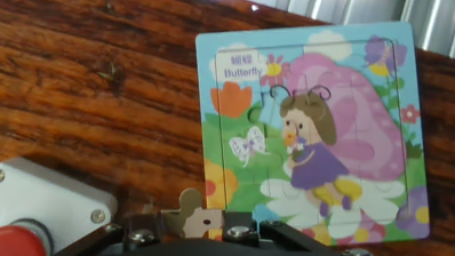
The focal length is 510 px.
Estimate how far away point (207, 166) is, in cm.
34.7
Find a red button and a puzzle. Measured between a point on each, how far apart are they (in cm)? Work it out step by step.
Red button: pixel (9, 244), depth ≈ 24.6 cm
Puzzle: pixel (312, 135), depth ≈ 34.8 cm
Offset in the image plane ≈ 17.1 cm
Depth offset = 34.8 - 24.6 = 10.2 cm
Distance = sqrt(offset in the image plane^2 + depth offset^2) = sqrt(17.1^2 + 10.2^2) = 19.9 cm
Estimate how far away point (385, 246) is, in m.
0.351
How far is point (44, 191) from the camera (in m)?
0.278
